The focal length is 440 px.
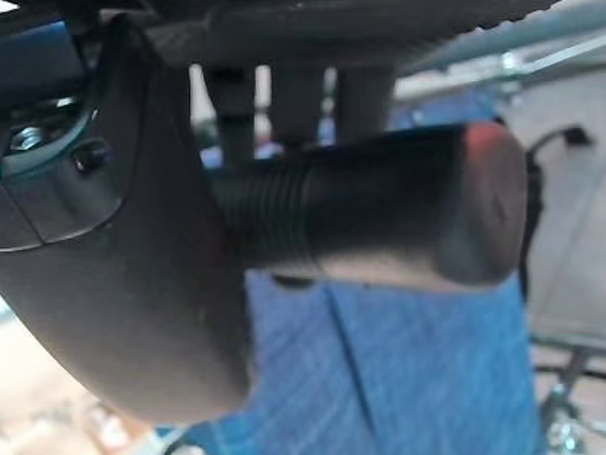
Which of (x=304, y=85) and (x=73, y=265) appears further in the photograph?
(x=304, y=85)

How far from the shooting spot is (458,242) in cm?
8.4

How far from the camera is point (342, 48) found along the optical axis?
0.076 metres

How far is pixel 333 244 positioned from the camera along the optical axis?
9.0cm

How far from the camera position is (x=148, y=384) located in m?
0.072

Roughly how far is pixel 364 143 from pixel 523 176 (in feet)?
0.112

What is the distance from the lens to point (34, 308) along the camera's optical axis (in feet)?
0.184

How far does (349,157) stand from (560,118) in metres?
0.757

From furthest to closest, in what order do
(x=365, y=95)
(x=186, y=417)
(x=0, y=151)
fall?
(x=365, y=95) > (x=186, y=417) > (x=0, y=151)

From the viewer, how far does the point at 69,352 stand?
2.49 inches

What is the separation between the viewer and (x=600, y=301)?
783 mm

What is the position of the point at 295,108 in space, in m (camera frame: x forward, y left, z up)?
(0.146, 0.003, 0.040)

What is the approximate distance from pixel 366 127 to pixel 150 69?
9.5 centimetres

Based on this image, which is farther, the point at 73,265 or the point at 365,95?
the point at 365,95

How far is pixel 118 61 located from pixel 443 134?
5.8 cm

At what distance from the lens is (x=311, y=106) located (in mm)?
146

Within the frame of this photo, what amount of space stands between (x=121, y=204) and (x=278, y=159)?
4.9 cm

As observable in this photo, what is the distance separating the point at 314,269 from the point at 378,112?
0.065 metres

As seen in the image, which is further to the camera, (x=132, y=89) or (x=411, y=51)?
(x=411, y=51)

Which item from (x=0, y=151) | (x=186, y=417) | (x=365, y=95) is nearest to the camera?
(x=0, y=151)

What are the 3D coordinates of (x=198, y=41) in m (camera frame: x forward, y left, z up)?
(0.069, 0.017, 0.030)

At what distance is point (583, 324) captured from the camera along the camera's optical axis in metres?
0.813

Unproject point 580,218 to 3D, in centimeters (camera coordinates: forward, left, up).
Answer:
(76.1, -43.0, 1.5)
